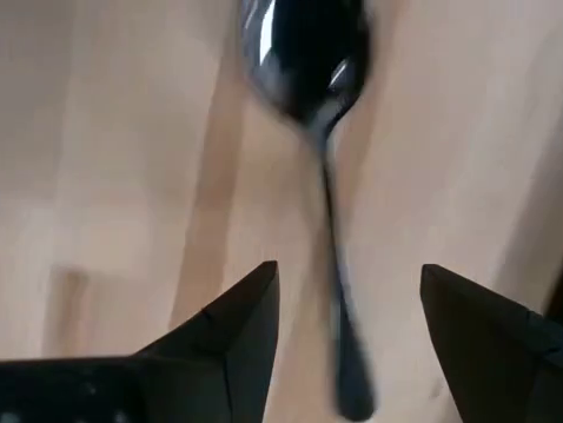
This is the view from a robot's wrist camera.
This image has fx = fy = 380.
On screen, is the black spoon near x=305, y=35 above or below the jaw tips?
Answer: above
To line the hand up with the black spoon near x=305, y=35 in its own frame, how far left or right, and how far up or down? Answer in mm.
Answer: left: 16 millimetres / up: 65 millimetres
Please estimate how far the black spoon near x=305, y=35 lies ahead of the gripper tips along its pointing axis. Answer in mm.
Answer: 24 millimetres
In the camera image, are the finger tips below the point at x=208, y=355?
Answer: no
